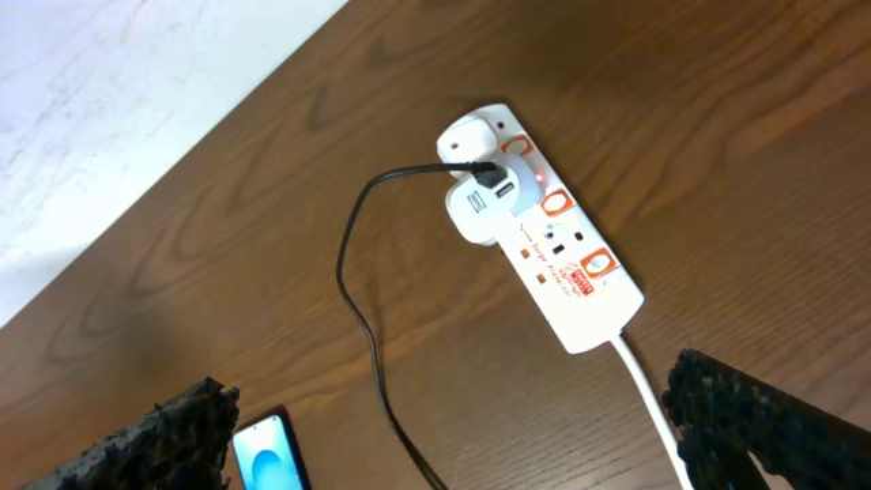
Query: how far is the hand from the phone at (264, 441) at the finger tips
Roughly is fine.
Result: 41 centimeters.
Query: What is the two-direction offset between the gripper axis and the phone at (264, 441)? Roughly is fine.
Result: Left: 17 centimeters and down: 29 centimeters.
